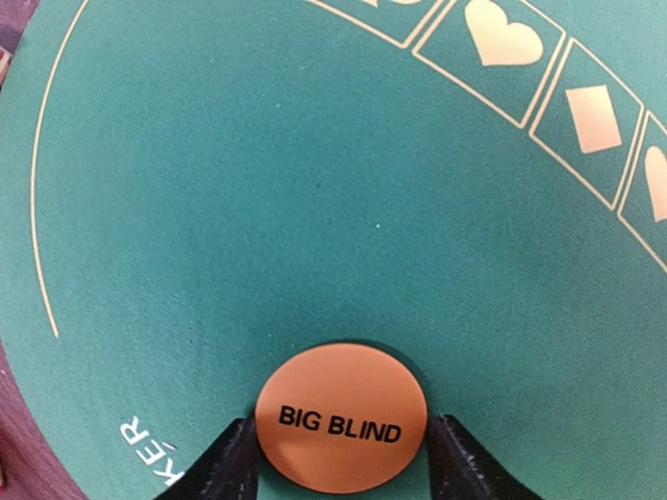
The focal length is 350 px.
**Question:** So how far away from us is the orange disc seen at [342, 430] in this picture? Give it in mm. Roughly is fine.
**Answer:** ~89 millimeters

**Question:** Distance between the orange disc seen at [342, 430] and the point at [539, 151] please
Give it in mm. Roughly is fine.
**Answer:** ~104 millimeters

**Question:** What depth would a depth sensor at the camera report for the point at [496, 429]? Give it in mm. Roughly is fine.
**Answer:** ~95 millimeters

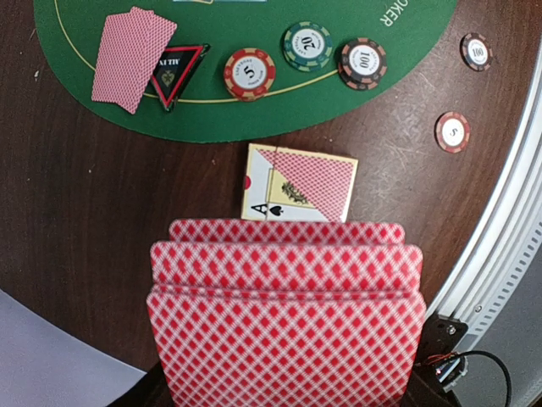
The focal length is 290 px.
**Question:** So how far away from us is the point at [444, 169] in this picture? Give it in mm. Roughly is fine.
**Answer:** ~245 millimeters

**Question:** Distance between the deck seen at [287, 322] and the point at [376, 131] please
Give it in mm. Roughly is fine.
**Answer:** ~221 millimeters

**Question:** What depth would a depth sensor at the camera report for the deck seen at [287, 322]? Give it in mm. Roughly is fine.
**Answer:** ~57 millimeters

